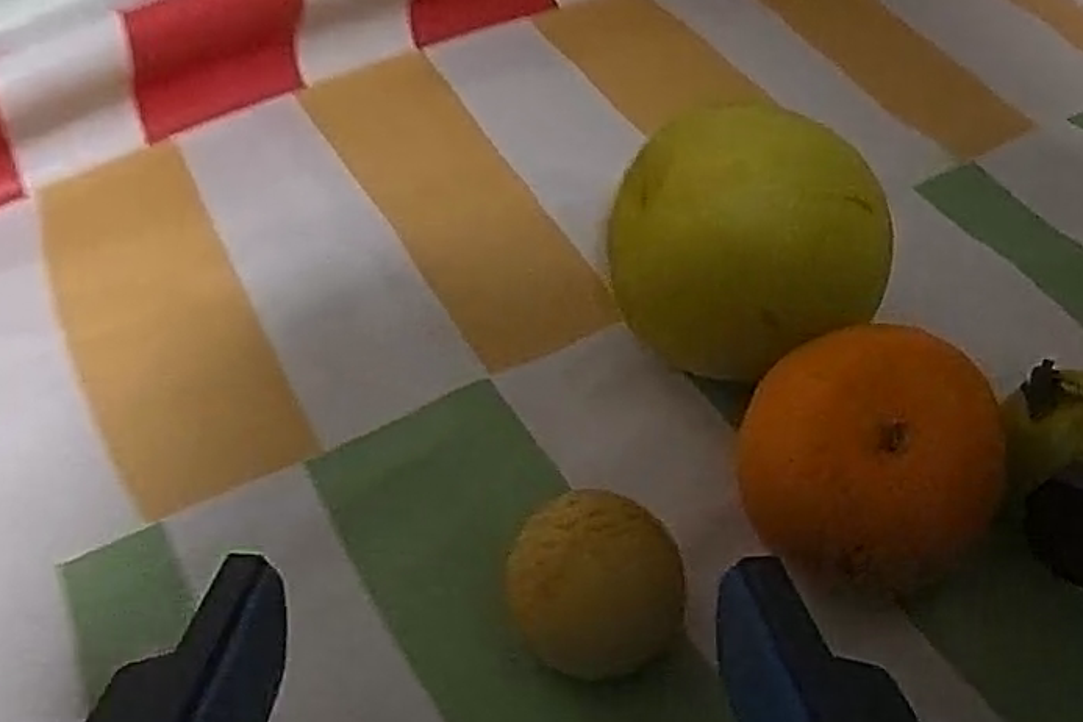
**Question:** Suppose the big yellow-green citrus located at 747,239 is centered in the frame; which way should the camera turn to center the small green persimmon located at 1082,422 instead, left or right?
**Answer:** Right

**Question:** To have a horizontal scan of the image reach the small green persimmon located at 1082,422 before the big yellow-green citrus located at 747,239, should it begin at the left or right edge?
**Answer:** Right

**Question:** If the image is covered over from the top downward, is the small yellow fruit located at 596,582 hidden before the small green persimmon located at 1082,422?
**Answer:** No

